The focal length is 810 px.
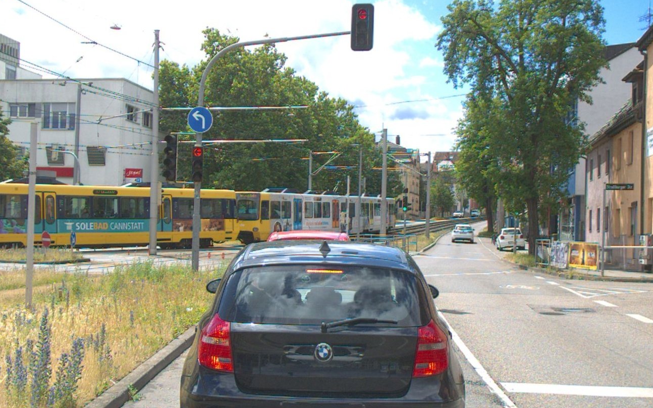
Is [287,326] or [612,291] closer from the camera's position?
[287,326]

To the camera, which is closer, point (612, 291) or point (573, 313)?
point (573, 313)

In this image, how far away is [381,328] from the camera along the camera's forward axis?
4394 mm

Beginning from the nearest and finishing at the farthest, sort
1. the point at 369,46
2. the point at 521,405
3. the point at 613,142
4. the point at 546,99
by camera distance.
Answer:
the point at 521,405, the point at 369,46, the point at 546,99, the point at 613,142

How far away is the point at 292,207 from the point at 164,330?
46881 millimetres

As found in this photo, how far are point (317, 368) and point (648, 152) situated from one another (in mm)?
30479

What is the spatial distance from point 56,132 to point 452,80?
41.8 meters

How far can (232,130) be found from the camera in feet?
241

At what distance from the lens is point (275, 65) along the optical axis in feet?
259

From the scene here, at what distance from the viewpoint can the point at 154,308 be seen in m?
11.9

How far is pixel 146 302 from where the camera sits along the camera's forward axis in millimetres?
12711

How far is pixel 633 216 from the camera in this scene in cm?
3497

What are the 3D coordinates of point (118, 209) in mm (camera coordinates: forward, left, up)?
(44853, 11587, -253)

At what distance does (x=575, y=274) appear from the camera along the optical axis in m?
28.2

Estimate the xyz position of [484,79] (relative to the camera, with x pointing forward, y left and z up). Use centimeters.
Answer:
(3974, -759, 567)

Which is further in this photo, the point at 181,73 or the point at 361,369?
the point at 181,73

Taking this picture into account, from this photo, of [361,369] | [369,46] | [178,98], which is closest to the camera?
[361,369]

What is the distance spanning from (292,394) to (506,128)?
34.8 m

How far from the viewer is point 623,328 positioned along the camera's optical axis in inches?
523

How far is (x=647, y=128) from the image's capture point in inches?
1256

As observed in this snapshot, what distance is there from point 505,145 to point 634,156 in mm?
6011

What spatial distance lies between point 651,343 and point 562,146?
2621 cm

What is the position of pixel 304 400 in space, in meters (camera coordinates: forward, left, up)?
(4.24, 0.12, -0.98)
